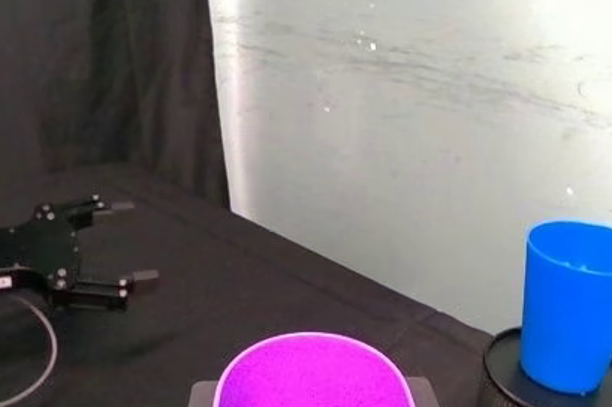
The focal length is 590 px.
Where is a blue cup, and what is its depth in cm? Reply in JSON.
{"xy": [573, 294], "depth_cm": 29.4}
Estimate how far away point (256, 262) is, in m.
0.65
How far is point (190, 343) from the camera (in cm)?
51.9
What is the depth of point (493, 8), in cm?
73.5
